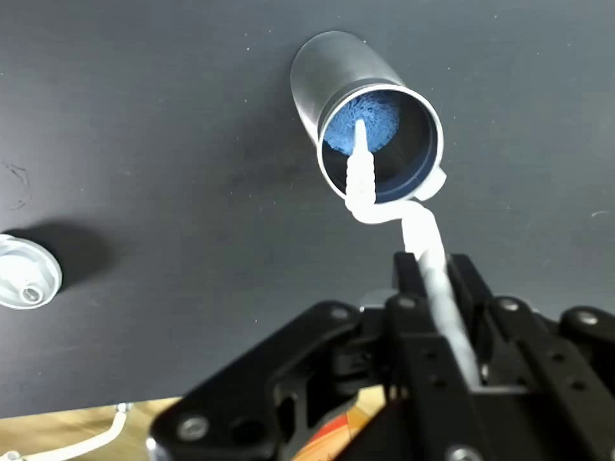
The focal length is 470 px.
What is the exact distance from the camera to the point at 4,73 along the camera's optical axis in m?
0.489

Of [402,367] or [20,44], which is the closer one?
[402,367]

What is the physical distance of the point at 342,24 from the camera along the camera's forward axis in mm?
488

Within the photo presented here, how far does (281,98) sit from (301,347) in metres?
0.448

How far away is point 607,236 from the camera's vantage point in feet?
2.134

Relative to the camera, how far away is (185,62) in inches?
19.49

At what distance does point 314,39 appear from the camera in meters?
0.485

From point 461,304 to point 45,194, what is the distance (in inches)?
21.03

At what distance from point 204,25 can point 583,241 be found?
22.61 inches

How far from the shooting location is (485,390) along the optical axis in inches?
3.71

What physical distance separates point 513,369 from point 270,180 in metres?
0.481

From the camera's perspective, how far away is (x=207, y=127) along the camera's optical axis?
20.82 inches

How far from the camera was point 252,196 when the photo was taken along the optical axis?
0.571m

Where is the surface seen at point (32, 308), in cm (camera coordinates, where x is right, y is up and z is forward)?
(-34.1, -9.8, 62.0)

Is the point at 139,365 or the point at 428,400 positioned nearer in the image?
the point at 428,400

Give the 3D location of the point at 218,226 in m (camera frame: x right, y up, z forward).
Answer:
(-0.108, 0.005, 0.587)

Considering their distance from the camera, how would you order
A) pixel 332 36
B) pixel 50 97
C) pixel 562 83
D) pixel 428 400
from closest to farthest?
pixel 428 400, pixel 332 36, pixel 50 97, pixel 562 83

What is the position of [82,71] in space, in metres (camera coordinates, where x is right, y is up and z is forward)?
(-0.223, 0.159, 0.493)

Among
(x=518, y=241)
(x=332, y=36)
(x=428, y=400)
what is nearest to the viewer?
(x=428, y=400)

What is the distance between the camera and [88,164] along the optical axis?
21.20 inches

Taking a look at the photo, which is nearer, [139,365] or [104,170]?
[104,170]

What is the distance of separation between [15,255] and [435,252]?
1.814 feet

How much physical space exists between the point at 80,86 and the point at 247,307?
1.078ft
